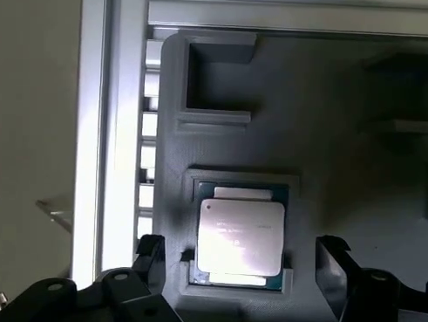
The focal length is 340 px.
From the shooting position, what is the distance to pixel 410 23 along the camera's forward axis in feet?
0.592

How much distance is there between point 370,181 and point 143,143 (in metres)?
0.123

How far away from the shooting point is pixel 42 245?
1.080m

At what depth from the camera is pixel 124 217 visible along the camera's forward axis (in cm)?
19.4

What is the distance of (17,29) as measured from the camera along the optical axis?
1.044 meters

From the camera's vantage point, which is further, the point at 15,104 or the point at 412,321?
the point at 15,104

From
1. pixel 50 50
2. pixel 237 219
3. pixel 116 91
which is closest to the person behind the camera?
pixel 237 219

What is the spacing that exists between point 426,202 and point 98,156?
6.99 inches

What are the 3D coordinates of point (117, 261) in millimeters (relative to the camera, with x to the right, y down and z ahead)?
(-55, 57, 195)

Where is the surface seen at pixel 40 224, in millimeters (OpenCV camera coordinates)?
(-546, 200, 1076)

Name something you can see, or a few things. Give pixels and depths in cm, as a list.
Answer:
- grey holder tray (325, 125): 18.0 cm
- cpu (242, 236): 17.0 cm

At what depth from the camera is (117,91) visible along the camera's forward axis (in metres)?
0.190

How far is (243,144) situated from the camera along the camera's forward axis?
7.16 inches

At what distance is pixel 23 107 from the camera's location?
1.059m

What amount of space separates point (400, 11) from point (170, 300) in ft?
0.652

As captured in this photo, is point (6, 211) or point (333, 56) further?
point (6, 211)

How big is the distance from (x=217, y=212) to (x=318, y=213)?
0.055 m

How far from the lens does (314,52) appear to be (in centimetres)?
17.8
